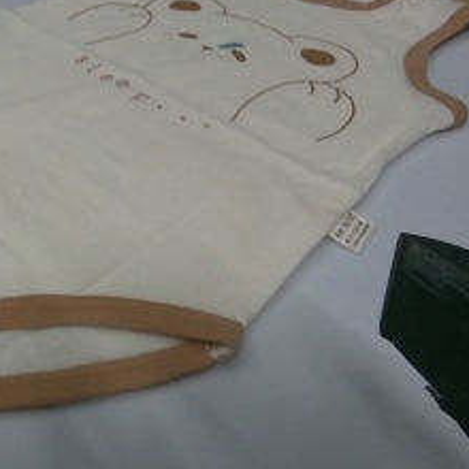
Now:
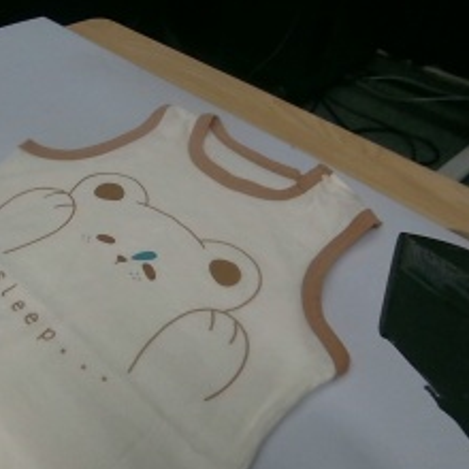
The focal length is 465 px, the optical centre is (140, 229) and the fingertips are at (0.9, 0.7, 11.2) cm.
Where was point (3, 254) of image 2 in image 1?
[84, 45]
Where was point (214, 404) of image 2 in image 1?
[327, 142]
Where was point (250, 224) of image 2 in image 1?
[338, 26]
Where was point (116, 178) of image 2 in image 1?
out of view
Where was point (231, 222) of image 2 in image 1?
[317, 25]
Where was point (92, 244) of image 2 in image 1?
[175, 38]
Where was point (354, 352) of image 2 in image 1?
out of view
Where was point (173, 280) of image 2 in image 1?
[265, 61]
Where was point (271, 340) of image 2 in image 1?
[379, 100]
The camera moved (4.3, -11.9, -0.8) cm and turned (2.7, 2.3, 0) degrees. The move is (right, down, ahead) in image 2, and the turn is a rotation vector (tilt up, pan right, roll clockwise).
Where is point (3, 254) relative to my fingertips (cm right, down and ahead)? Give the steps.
In image 1: (84, 45)
Lens distortion: small
With the camera's turn undone = (84, 45) rotated by (-2.7, -2.3, 0) degrees = (66, 69)
Shift in y = 69 − 254 = -185 px
Pixels from centre = 69 − 229 = -160 px
Depth = (focal length × move down − pixels from centre × move ahead) ÷ shift = (465 × (-11.9) − (-160) × (-0.8)) ÷ (-185) = (-5533.5 − 128) ÷ (-185) = -5661.5 ÷ (-185) = 30.6 cm
Right of the camera = (x − centre x) × depth ÷ focal length = (3 − 140) × 30.6 ÷ 465 = -9.0 cm
Down from the camera = (y − centre y) × depth ÷ focal length = (254 − 229) × 30.6 ÷ 465 = 1.6 cm
From the fingertips = (right, down, depth) − fingertips = (-9.0, 1.6, 30.6) − (0.9, 0.7, 11.2) = (-9.9, 0.9, 19.4) cm
Between the fingers? no
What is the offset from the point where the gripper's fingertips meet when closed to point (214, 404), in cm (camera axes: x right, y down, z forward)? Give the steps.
In image 1: (327, 142)
Lens distortion: small
With the camera's turn undone = (327, 142) rotated by (-2.7, -2.3, 0) degrees = (304, 166)
Shift in y = 166 − 404 = -238 px
Pixels from centre = 166 − 229 = -63 px
Depth = (focal length × move down − pixels from centre × move ahead) ÷ shift = (465 × (-11.9) − (-63) × (-0.8)) ÷ (-238) = (-5533.5 − 50.4) ÷ (-238) = -5583.9 ÷ (-238) = 23.5 cm
Right of the camera = (x − centre x) × depth ÷ focal length = (214 − 140) × 23.5 ÷ 465 = 3.7 cm
Down from the camera = (y − centre y) × depth ÷ focal length = (404 − 229) × 23.5 ÷ 465 = 8.8 cm
From the fingertips = (right, down, depth) − fingertips = (3.7, 8.8, 23.5) − (0.9, 0.7, 11.2) = (2.8, 8.1, 12.3) cm
Between the fingers? no
